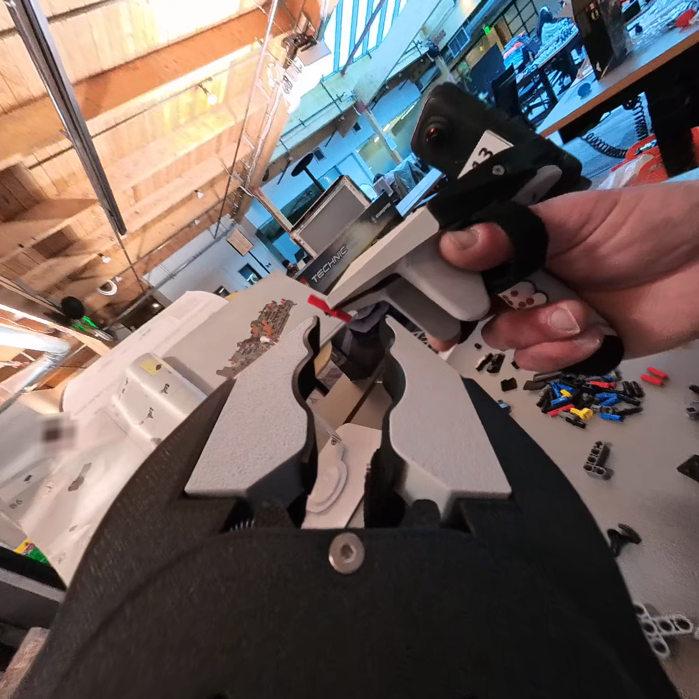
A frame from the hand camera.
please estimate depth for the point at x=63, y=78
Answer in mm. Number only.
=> 2063
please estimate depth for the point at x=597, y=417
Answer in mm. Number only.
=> 273
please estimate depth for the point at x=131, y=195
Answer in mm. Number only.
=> 4593
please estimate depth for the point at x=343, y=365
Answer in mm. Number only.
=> 660
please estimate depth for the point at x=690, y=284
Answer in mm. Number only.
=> 132
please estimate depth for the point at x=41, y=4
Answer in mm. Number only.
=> 2068
